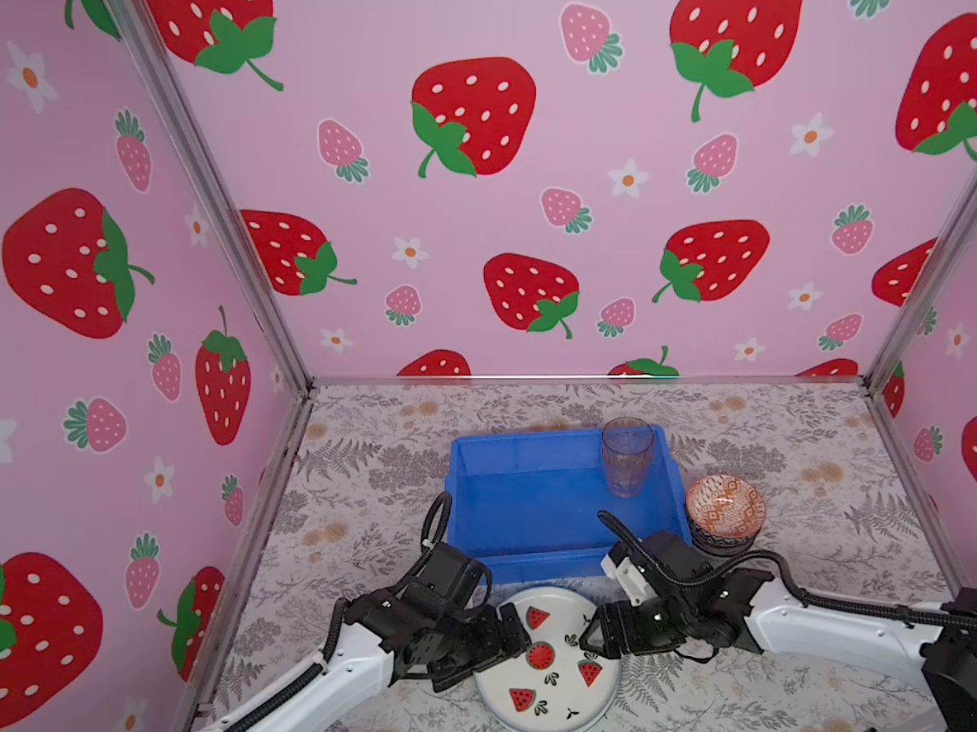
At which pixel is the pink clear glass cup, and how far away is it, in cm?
(627, 440), 102.6 cm
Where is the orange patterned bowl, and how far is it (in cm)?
(725, 506), 95.4 cm
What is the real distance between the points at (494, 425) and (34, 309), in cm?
69.2
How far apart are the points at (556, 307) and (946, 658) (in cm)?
85.8
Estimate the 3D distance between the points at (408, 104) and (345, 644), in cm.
74.2
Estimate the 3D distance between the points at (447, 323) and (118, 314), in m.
0.541
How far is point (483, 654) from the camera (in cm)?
72.7
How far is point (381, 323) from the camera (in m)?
1.167
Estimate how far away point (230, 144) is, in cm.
90.0
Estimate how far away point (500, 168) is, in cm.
94.0
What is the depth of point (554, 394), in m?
1.218
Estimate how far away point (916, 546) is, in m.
1.003
